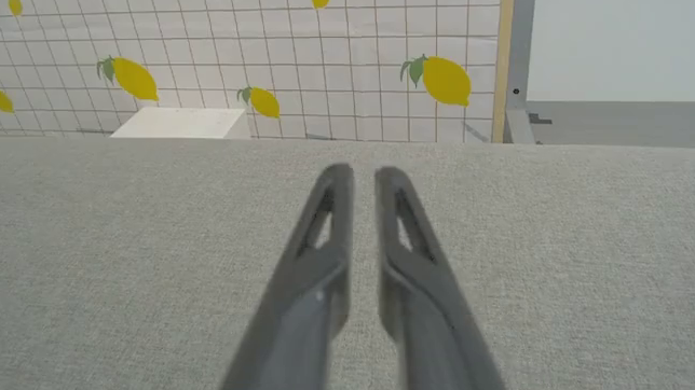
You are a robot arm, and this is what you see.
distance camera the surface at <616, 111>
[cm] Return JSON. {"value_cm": 106.0}
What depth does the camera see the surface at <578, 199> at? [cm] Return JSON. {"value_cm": 34.9}
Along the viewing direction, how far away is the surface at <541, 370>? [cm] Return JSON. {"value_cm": 24.5}
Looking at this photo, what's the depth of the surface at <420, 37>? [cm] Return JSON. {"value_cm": 85.9}
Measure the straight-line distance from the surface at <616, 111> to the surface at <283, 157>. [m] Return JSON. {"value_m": 0.876}
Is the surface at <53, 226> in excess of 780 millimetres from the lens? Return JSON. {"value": false}
